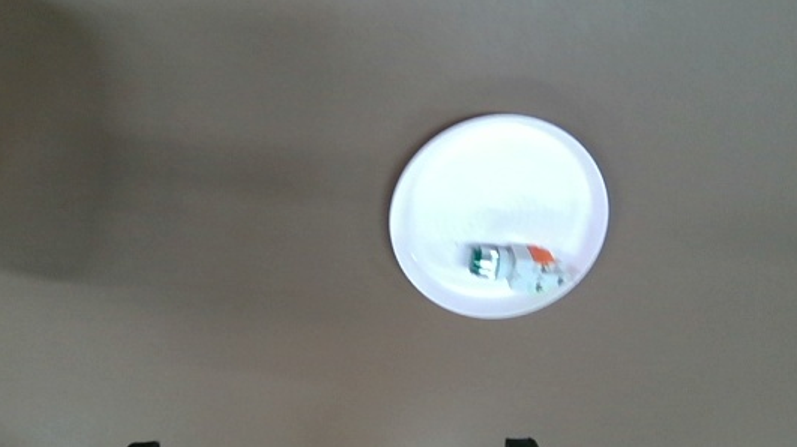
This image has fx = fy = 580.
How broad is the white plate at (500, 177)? The width across the white plate at (500, 177) works out to 186 millimeters.
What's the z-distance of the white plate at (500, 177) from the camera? Measured from the camera, the white plate at (500, 177) is 496 millimeters away.
